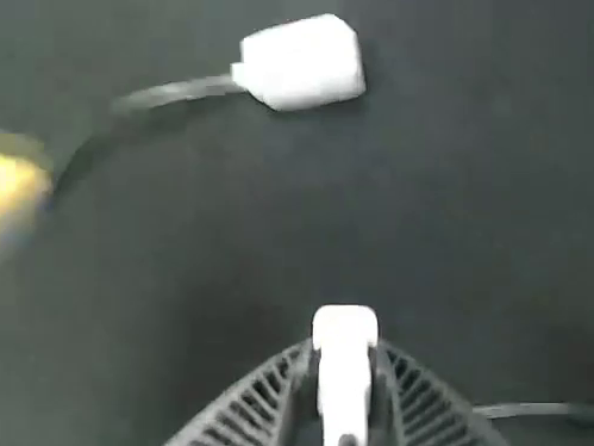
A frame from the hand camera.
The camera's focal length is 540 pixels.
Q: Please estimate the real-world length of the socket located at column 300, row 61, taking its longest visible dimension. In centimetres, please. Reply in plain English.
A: Around 6.7 centimetres, longest side.
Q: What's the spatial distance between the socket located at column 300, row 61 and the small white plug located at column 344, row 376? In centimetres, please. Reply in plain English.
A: Around 18.6 centimetres, point to point.
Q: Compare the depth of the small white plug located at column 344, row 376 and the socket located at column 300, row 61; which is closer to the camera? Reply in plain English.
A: The small white plug is nearer.
